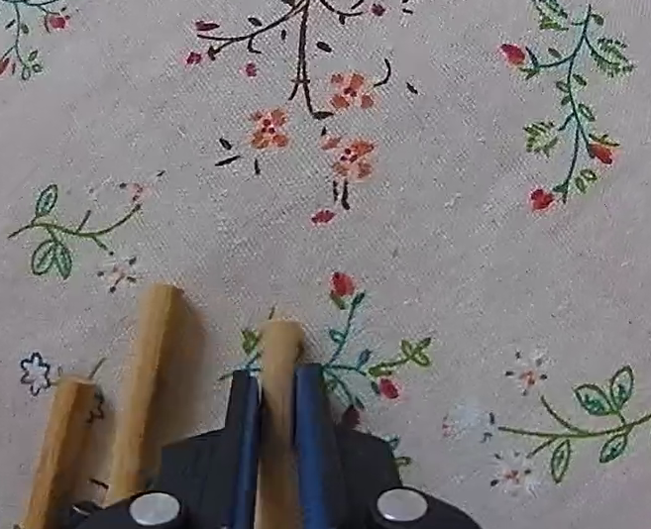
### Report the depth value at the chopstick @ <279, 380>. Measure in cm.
12.4 cm

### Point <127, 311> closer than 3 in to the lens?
nope

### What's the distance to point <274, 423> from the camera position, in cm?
12.4 cm

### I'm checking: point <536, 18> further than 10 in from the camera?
nope

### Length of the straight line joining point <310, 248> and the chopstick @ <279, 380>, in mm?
29 mm

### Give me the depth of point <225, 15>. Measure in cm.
14.0 cm

